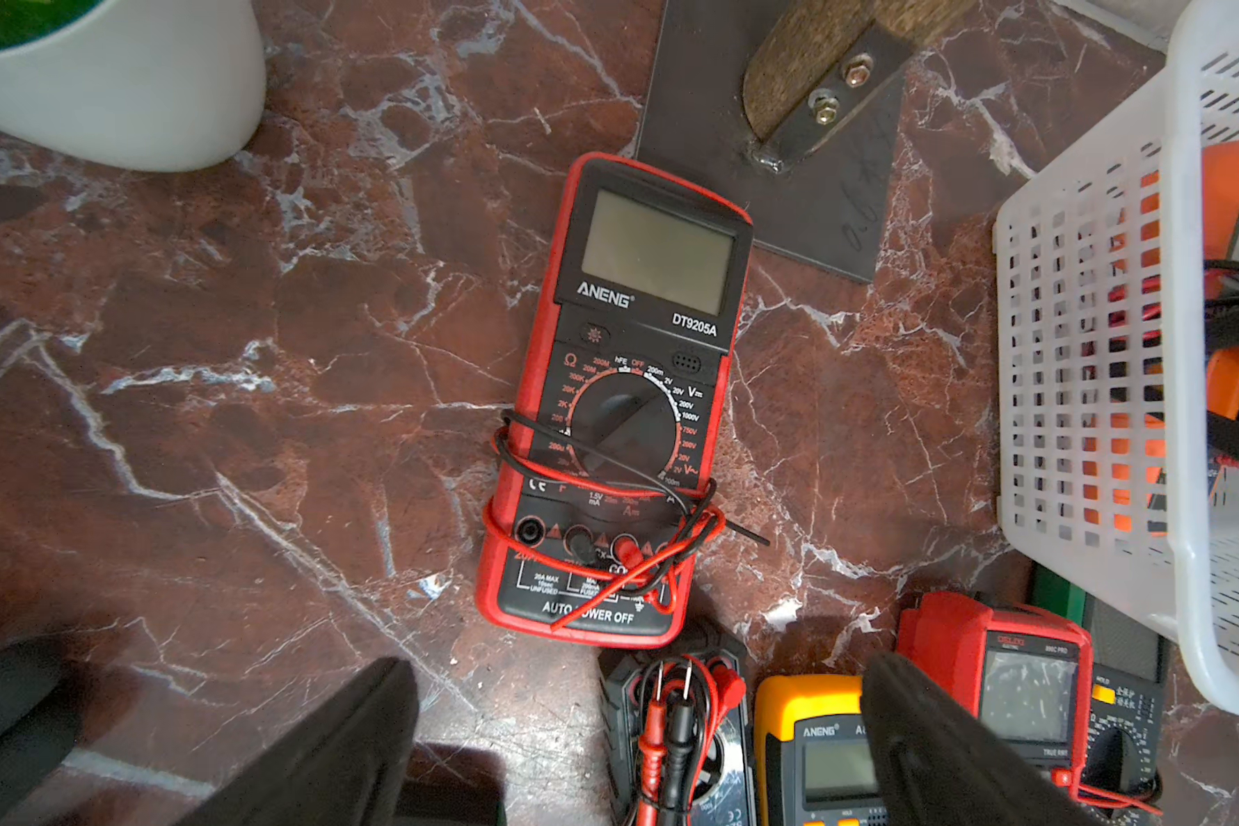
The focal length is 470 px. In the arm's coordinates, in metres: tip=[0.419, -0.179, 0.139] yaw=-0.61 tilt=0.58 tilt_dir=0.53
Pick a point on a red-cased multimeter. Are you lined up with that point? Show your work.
Red-cased multimeter: at (623, 380)
Going straight down, the gripper lands at: (580, 573)
Offset right in the image ≈ 0.019 m
Offset up in the image ≈ 0.068 m
Image right, in the arm's axes = (cos(yaw), sin(yaw)) = (cos(-0.61), sin(-0.61)) = (0.820, -0.573)
Image up, in the arm's axes = (-sin(yaw), cos(yaw)) = (0.573, 0.820)
Move = offset right × image right + offset up × image up = 0.019 × (0.820, -0.573) + 0.068 × (0.573, 0.820) = (0.055, 0.045) m
Target = tip + move = (0.419, -0.179) + (0.055, 0.045) = (0.474, -0.134) m
Distance to move = √(0.055² + 0.045²) = 0.071 m
Lined up (within 0.02 m)? 0.071 ≥ 0.02, so no
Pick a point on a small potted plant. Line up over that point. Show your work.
Small potted plant: at (122, 82)
Going straight down, the gripper lands at: (580, 573)
Offset right in the image ≈ -0.127 m
Offset up in the image ≈ 0.136 m
Image right, in the arm's axes = (cos(yaw), sin(yaw)) = (cos(-0.61), sin(-0.61)) = (0.820, -0.573)
Image up, in the arm's axes = (-sin(yaw), cos(yaw)) = (0.573, 0.820)
Move = offset right × image right + offset up × image up = -0.127 × (0.820, -0.573) + 0.136 × (0.573, 0.820) = (-0.026, 0.184) m
Target = tip + move = (0.419, -0.179) + (-0.026, 0.184) = (0.393, 0.005) m
Distance to move = √((-0.026)² + 0.184²) = 0.186 m
Lined up already (within 0.02 m)? 0.186 ≥ 0.02, so no
